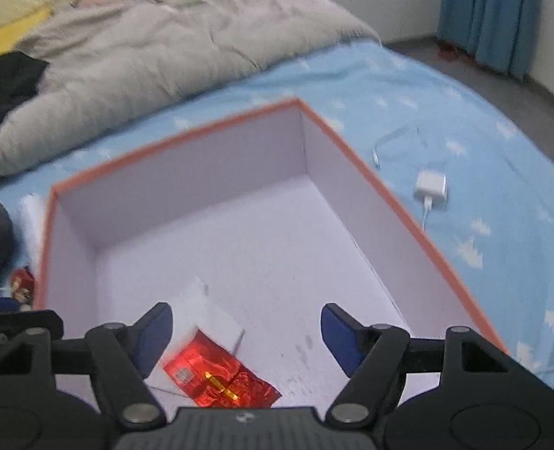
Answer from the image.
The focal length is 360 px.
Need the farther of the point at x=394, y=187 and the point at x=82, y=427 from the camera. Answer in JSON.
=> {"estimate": "point at x=394, y=187"}
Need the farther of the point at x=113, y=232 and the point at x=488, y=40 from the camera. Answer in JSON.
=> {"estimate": "point at x=488, y=40"}
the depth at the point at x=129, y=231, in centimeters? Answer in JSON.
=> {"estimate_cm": 42.7}
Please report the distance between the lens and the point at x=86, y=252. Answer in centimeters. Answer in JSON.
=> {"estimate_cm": 38.6}
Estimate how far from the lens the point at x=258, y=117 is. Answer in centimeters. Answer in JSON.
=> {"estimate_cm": 39.0}
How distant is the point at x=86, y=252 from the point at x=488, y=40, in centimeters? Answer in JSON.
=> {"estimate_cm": 215.1}
